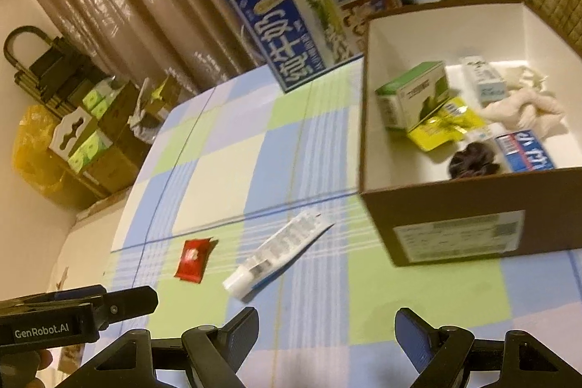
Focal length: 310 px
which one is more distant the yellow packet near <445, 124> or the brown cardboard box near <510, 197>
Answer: yellow packet
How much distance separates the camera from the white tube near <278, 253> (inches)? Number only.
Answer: 13.7
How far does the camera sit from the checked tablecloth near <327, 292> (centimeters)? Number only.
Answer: 31.1
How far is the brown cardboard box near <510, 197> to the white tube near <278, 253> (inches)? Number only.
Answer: 9.7
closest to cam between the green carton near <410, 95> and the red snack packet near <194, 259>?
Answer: green carton
